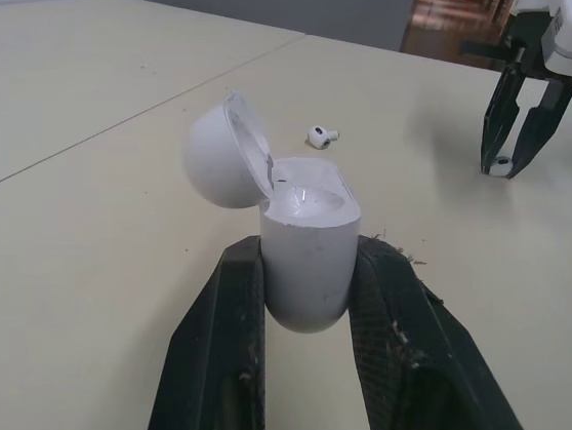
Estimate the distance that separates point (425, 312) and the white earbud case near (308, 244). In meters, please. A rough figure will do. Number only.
0.02
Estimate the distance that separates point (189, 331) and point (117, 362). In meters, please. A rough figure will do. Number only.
0.09
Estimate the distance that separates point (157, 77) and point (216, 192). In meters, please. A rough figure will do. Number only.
0.34
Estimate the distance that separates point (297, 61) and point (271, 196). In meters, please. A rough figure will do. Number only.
0.45
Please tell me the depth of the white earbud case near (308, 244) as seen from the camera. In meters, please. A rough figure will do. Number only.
0.08
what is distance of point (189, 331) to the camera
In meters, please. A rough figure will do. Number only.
0.07
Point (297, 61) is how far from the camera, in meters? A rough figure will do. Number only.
0.49
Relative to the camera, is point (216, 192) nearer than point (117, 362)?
yep
